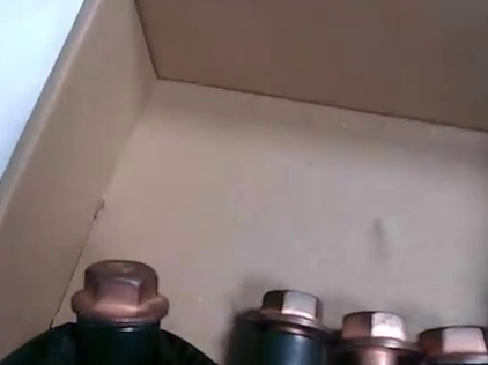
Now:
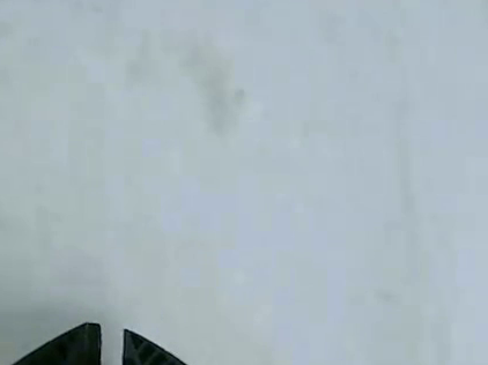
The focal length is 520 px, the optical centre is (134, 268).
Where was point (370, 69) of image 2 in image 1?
out of view
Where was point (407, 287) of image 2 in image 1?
out of view
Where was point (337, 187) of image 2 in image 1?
out of view
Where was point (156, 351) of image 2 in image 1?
on the gripper
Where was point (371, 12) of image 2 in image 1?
out of view
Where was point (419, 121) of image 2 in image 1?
out of view
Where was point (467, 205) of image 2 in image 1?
out of view
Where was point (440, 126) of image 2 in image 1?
out of view
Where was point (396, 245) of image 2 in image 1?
out of view
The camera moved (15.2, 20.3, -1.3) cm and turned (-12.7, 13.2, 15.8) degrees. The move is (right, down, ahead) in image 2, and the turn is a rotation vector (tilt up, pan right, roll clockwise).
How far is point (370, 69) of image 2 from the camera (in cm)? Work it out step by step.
In image 1: out of view, so can't triangulate
Depth ~ 14.3 cm
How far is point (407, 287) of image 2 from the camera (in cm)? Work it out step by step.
In image 1: out of view, so can't triangulate
Depth ~ 13.6 cm
